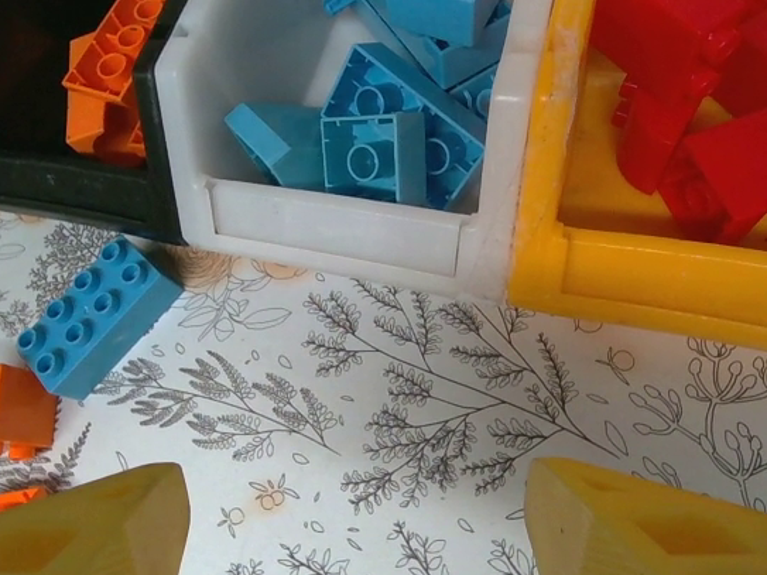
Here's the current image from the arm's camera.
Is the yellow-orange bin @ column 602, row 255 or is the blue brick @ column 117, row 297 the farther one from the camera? The blue brick is further.
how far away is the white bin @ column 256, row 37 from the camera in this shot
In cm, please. That's 21.3 centimetres.
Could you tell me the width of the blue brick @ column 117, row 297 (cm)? About 3.6 centimetres.
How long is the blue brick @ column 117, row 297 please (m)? Estimated 0.061 metres.
